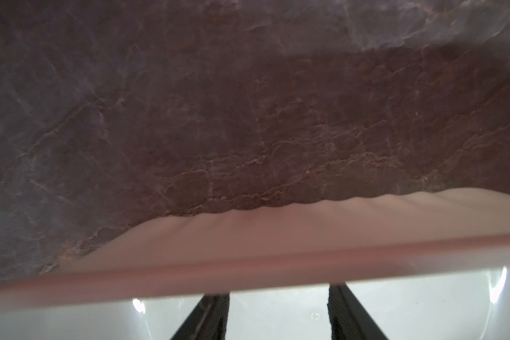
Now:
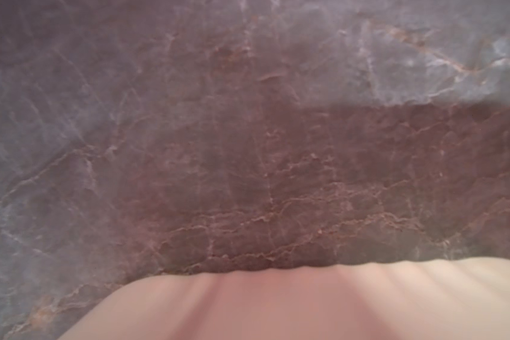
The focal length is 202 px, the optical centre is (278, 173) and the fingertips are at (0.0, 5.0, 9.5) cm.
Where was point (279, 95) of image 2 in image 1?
[266, 44]
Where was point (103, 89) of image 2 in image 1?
[110, 45]
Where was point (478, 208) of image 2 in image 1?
[453, 145]
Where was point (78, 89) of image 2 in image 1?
[89, 47]
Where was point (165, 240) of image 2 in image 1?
[171, 184]
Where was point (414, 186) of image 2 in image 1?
[392, 125]
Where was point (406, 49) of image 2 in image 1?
out of view
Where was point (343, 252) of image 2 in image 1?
[329, 190]
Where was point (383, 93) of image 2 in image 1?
[360, 37]
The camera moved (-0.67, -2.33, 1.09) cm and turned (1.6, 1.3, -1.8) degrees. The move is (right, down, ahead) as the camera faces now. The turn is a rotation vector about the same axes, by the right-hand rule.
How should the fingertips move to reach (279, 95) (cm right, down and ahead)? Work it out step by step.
In image 1: (266, 44)
Lens distortion: small, but non-square pixels can throw off triangulation
Depth by eye: about 8.4 cm
Right of the camera: about 0.1 cm
Down from the camera: about -3.1 cm
Offset = (right, down, depth) - fingertips = (0.1, -3.1, 8.4) - (0.0, 5.0, 9.5) = (0.1, -8.1, -1.1) cm
Would closing now pinch that exact spot? no
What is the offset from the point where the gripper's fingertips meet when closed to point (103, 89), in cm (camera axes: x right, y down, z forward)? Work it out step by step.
In image 1: (110, 45)
Lens distortion: small, but non-square pixels can throw off triangulation
Depth by eye: about 8.3 cm
Right of the camera = (x - centre x) * depth / focal length = (103 - 278) * 8.3 / 202 = -7.2 cm
Down from the camera = (y - centre y) * depth / focal length = (89 - 173) * 8.3 / 202 = -3.5 cm
Offset = (right, down, depth) - fingertips = (-7.2, -3.5, 8.3) - (0.0, 5.0, 9.5) = (-7.2, -8.5, -1.2) cm
Would closing now pinch that exact spot? no
